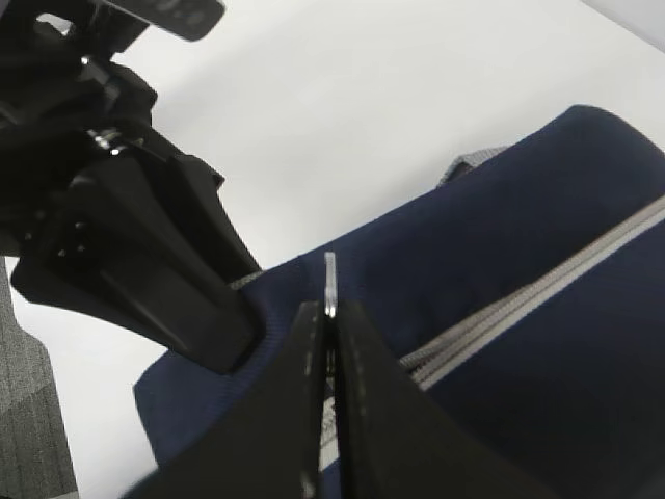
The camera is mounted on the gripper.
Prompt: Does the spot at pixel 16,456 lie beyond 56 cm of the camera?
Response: Yes.

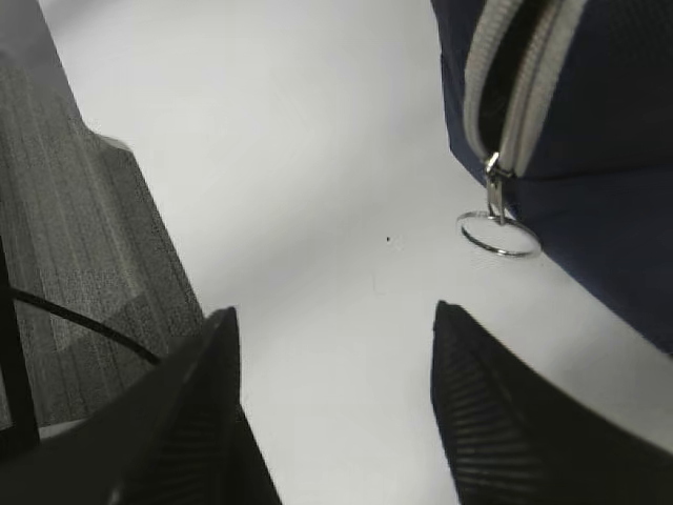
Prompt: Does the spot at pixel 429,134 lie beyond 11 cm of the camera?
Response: Yes.

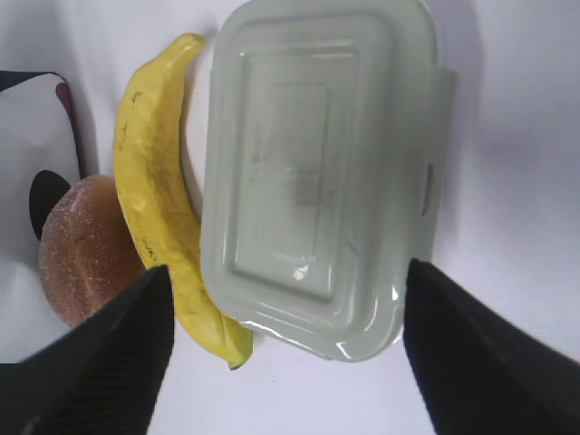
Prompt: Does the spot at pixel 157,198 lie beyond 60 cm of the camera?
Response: No.

